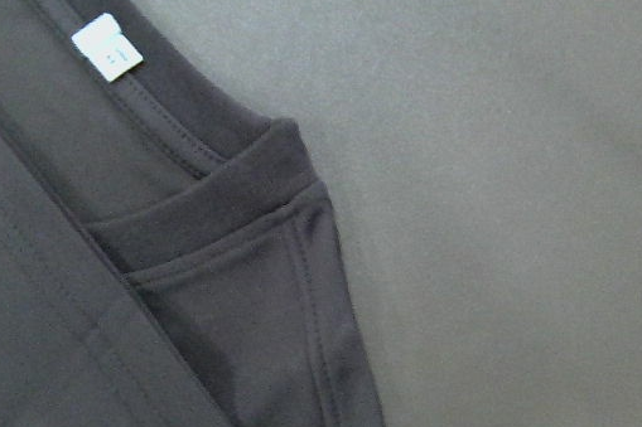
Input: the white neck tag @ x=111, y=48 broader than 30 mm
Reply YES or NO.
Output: NO
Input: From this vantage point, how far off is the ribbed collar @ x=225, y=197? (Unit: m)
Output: 0.163 m
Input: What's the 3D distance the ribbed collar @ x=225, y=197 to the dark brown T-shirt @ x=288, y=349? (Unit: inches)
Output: 1.8 in
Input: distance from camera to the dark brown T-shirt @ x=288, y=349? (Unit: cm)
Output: 16.0 cm
